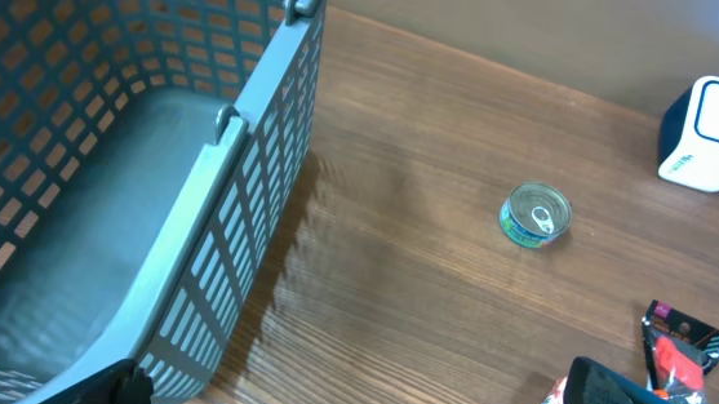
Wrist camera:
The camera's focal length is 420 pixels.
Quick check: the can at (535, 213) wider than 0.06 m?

Yes.

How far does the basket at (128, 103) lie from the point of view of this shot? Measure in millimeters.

I'd say 507 mm.

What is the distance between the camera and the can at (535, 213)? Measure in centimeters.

Its depth is about 48.6 cm.

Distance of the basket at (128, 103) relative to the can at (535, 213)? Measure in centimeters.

Straight line: 50.5 cm.

